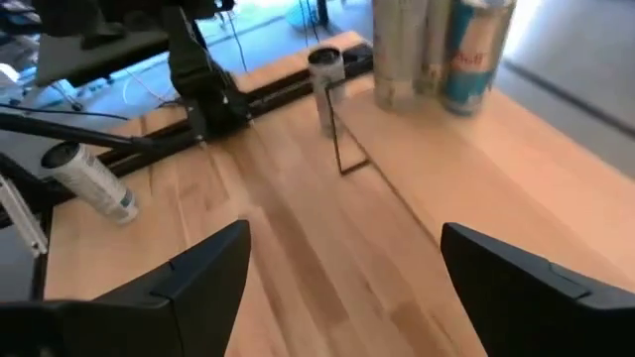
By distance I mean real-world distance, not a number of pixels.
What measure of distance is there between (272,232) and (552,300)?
46.6 cm

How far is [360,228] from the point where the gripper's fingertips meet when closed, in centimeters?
38.5

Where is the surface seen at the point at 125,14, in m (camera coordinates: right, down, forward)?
(-0.177, -0.146, 0.283)

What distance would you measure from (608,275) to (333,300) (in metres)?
0.288

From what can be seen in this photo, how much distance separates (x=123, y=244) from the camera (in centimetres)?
53.5

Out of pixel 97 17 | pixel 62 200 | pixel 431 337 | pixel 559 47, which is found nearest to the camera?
pixel 97 17

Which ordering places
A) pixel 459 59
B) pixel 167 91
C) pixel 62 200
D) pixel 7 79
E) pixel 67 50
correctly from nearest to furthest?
pixel 459 59
pixel 62 200
pixel 67 50
pixel 167 91
pixel 7 79

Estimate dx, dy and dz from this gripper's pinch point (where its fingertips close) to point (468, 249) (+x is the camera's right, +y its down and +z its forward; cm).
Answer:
(3.0, 0.1, -2.0)

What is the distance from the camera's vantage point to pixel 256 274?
46.6 centimetres

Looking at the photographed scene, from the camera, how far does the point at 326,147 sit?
0.605m

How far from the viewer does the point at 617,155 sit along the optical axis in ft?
4.787

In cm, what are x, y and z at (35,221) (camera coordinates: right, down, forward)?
(-50.9, 7.7, 56.0)

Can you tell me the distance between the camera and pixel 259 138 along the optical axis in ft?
2.129

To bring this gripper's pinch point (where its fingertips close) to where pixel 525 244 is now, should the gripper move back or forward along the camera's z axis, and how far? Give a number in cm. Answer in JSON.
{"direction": "forward", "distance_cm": 17.7}

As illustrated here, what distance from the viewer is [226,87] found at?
2.032 feet

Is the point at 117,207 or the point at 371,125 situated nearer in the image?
the point at 371,125

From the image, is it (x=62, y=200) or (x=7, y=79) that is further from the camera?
(x=7, y=79)

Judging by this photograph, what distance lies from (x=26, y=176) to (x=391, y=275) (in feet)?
2.111

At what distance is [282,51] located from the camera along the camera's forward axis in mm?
2439

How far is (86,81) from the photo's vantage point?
2.881ft

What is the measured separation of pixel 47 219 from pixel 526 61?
93.95 inches

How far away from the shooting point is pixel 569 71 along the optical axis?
6.098 feet

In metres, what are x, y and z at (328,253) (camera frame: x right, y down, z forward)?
(0.007, 0.110, 0.471)

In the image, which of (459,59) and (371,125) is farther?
(371,125)

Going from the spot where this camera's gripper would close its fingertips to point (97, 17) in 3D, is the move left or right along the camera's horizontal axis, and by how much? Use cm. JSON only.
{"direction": "left", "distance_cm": 17.7}

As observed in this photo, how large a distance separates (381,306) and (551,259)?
8.17 inches

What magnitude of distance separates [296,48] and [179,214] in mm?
2149
